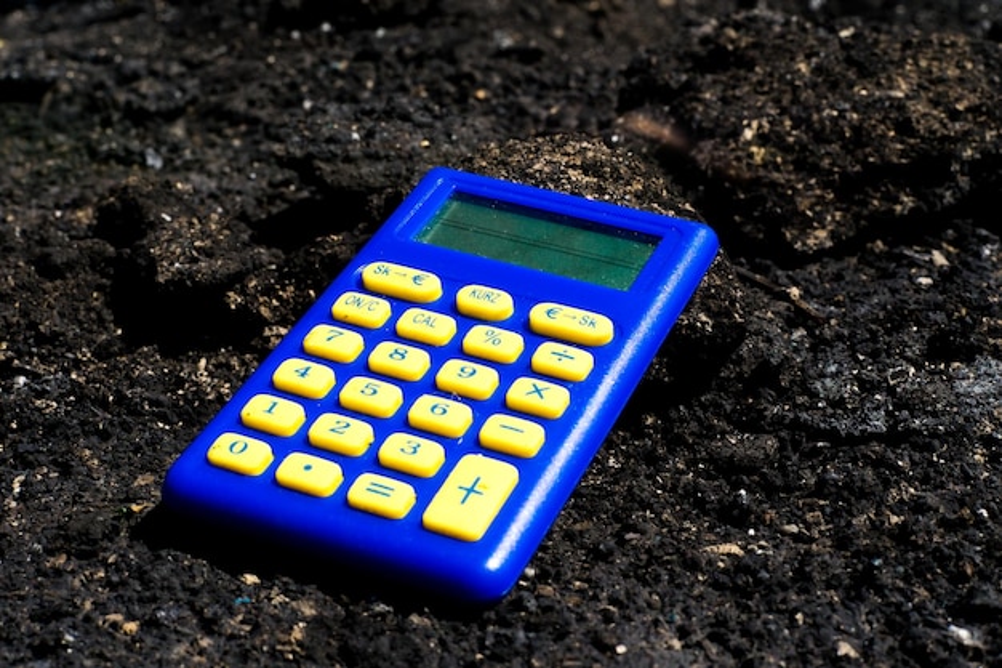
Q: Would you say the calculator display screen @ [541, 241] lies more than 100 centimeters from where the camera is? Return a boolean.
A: false
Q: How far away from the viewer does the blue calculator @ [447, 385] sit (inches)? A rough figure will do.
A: 15 inches
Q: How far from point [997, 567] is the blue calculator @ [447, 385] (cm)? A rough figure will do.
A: 9 centimeters
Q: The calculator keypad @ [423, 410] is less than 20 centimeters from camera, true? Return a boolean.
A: false
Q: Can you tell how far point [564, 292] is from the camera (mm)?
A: 405 millimeters
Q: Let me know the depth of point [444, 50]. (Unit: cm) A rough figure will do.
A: 52 centimeters
